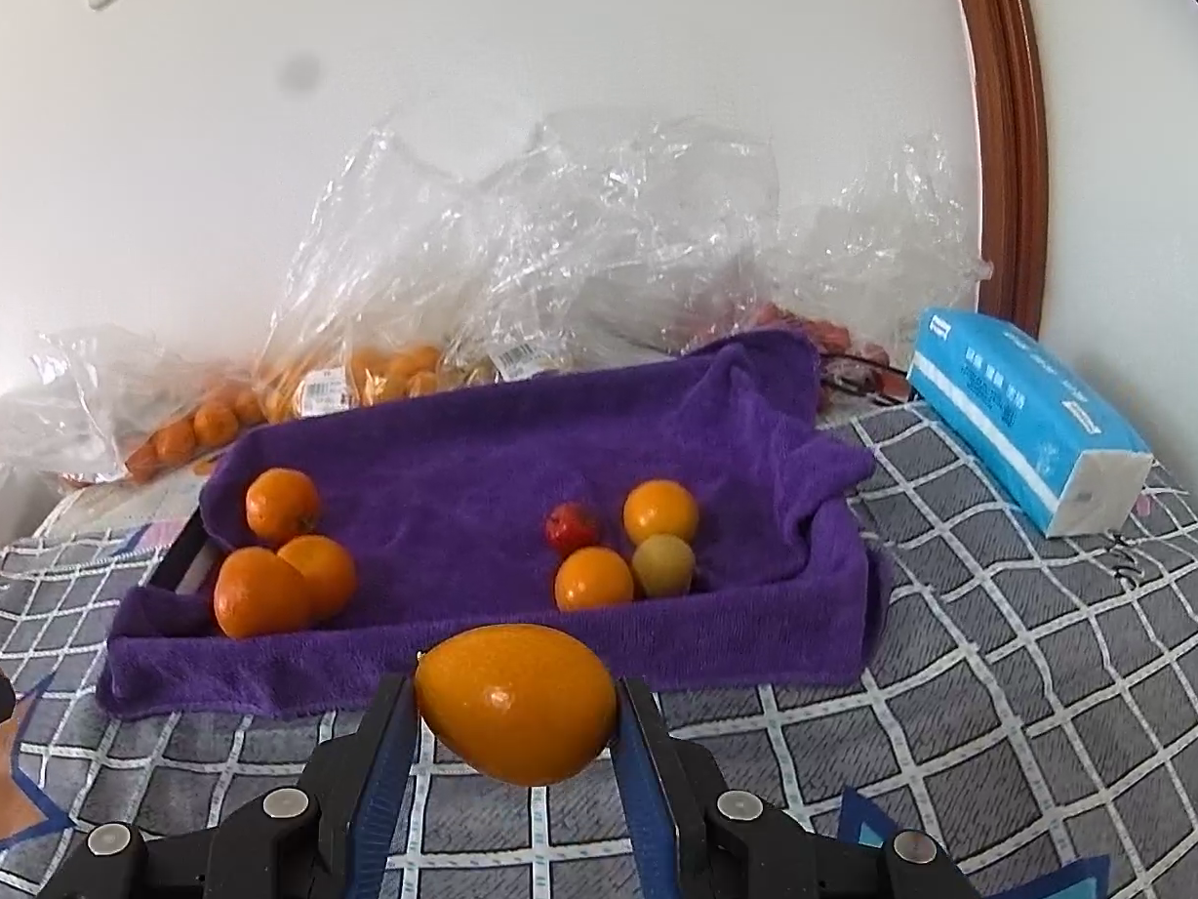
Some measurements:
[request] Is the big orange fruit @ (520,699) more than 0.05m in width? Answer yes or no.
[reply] No
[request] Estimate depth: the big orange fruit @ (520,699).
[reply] 0.100m
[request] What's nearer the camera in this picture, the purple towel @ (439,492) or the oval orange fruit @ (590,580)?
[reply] The oval orange fruit
